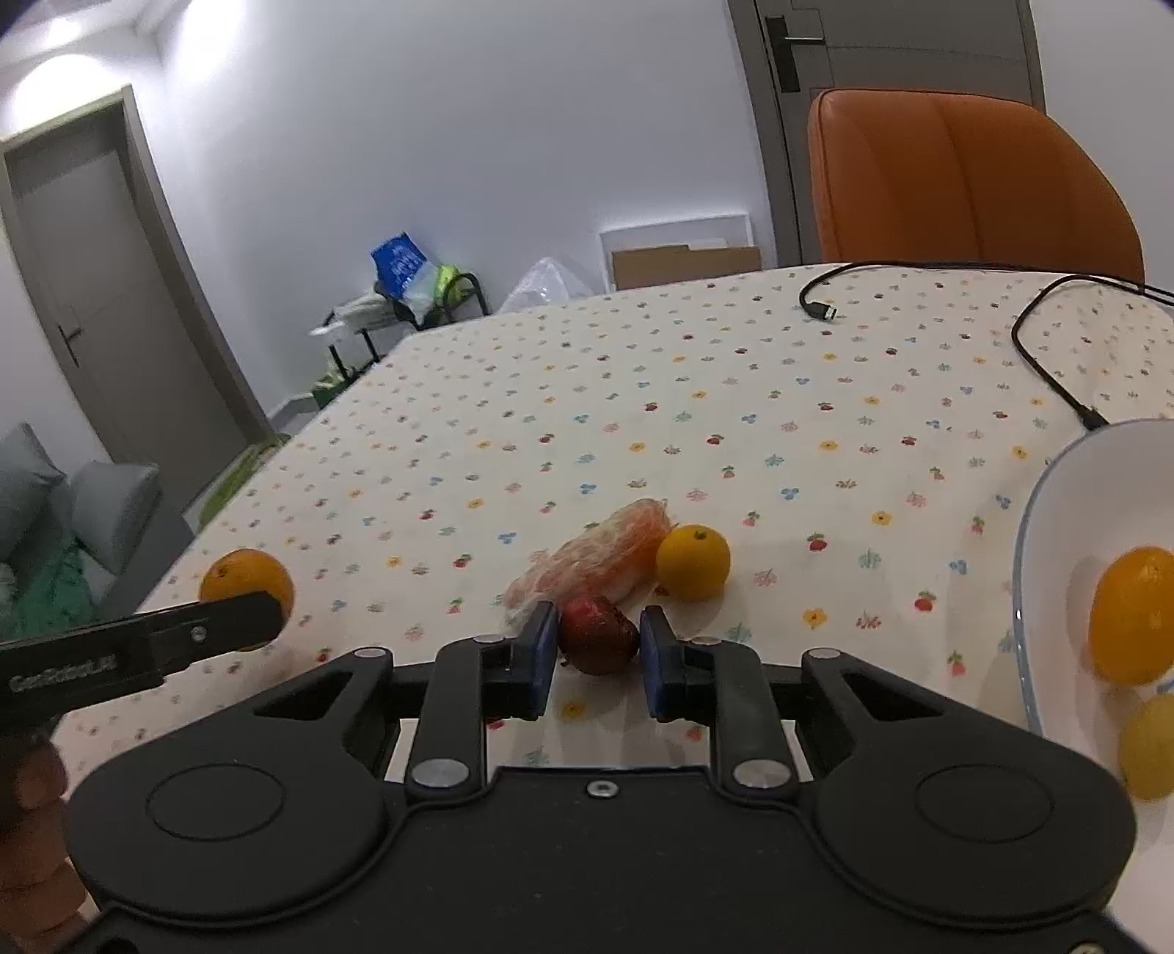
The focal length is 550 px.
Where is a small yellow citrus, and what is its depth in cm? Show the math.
Location: (695, 555)
Edge pixels: (693, 525), (693, 600)
Apparent size = 600 - 525 = 75 px
Actual size ≈ 2.4 cm
Distance = focal length * actual size / apparent size = 550 * 2.4 / 75 = 17.6 cm
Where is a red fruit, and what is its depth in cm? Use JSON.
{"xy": [596, 637], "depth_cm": 13.5}
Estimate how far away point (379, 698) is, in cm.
8.0
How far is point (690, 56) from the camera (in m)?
1.139
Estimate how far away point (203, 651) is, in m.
0.128
